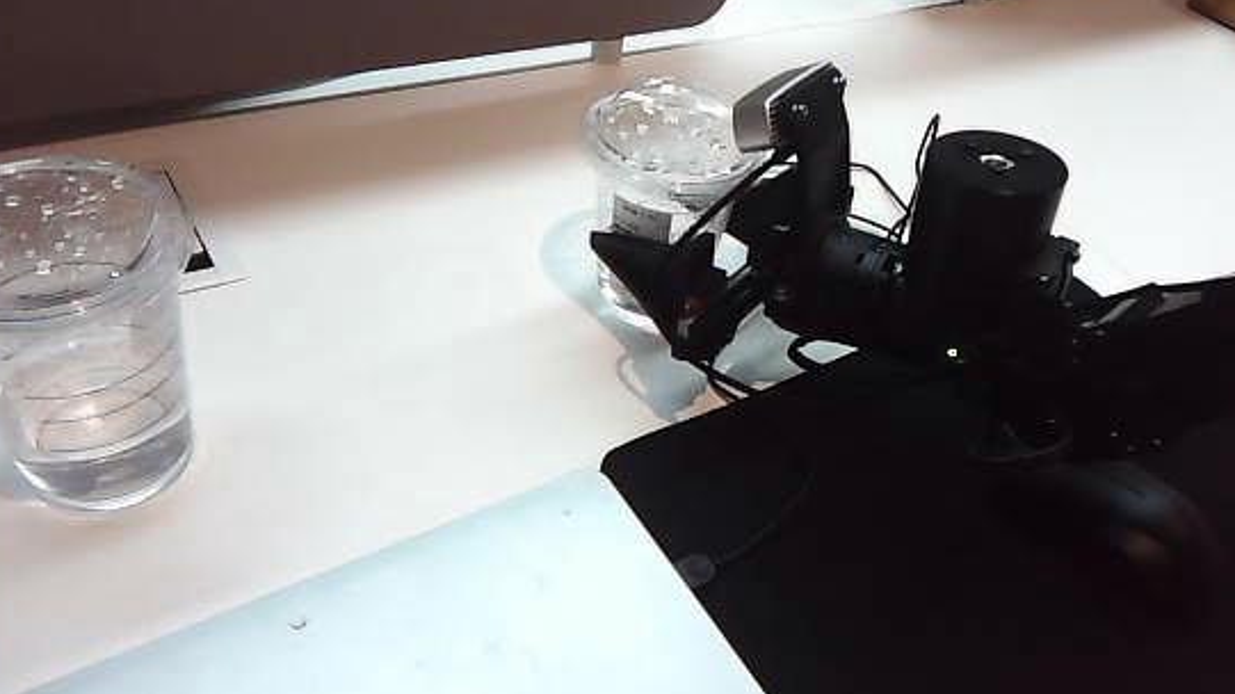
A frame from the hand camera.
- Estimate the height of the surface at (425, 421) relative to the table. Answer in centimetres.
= 0.0
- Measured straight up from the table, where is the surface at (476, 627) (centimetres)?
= 1.7
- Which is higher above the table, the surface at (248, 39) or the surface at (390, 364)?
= surface at (248, 39)
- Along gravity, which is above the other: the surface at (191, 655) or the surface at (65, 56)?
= surface at (65, 56)
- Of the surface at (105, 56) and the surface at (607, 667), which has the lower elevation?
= surface at (607, 667)
